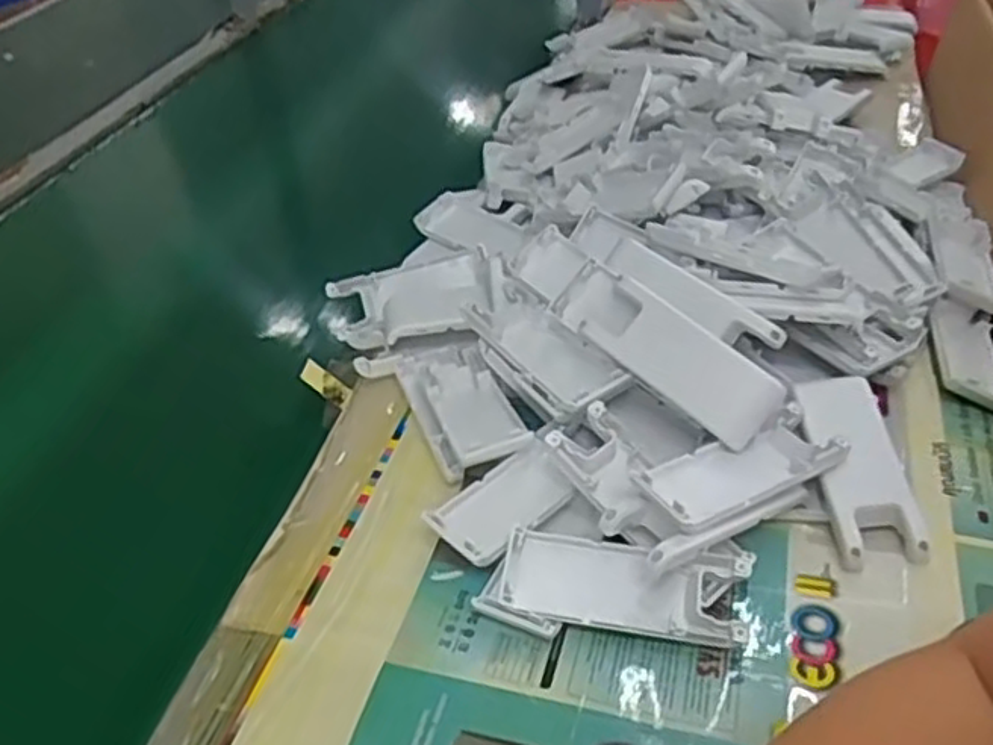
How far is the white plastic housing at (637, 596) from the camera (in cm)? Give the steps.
Edge pixels: (499, 599), (744, 630)
Real size ≈ 10.9 cm
Size in pixels = √((744 - 499)² + (630 - 599)²) = 247 px
Focal length ≈ 890 px
Depth = focal length × real size / size in pixels = 890 × 10.9 / 247 = 39.3 cm
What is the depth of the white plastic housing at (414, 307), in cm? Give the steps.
Edge pixels: (338, 327), (495, 288)
Real size ≈ 10.2 cm
Size in pixels = √((495 - 338)² + (327 - 288)²) = 162 px
Depth = focal length × real size / size in pixels = 890 × 10.2 / 162 = 56.0 cm
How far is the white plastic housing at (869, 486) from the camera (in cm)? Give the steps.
Edge pixels: (859, 377), (911, 561)
Real size ≈ 9.2 cm
Size in pixels = √((911 - 859)² + (561 - 377)²) = 191 px
Depth = focal length × real size / size in pixels = 890 × 9.2 / 191 = 42.9 cm
